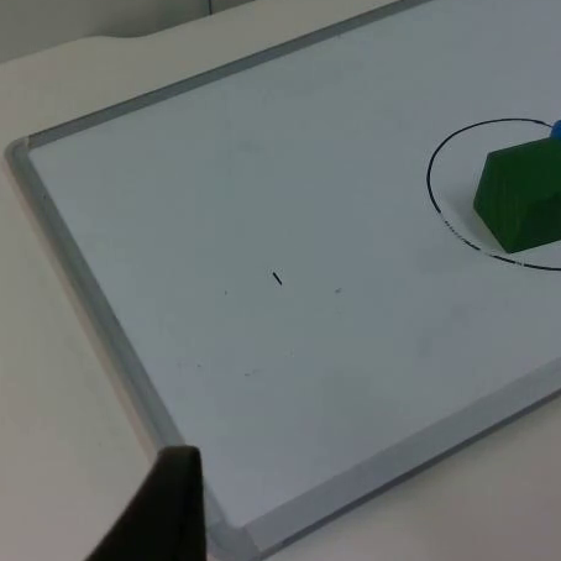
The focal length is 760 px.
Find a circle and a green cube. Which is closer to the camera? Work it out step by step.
Circle: pixel (452, 206), depth ≈ 54.0 cm
Green cube: pixel (538, 192), depth ≈ 47.4 cm
Compare the depths: 47.4 < 54.0
Closer: green cube
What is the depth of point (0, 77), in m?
0.695
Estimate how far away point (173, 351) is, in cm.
47.6
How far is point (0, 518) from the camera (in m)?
0.413
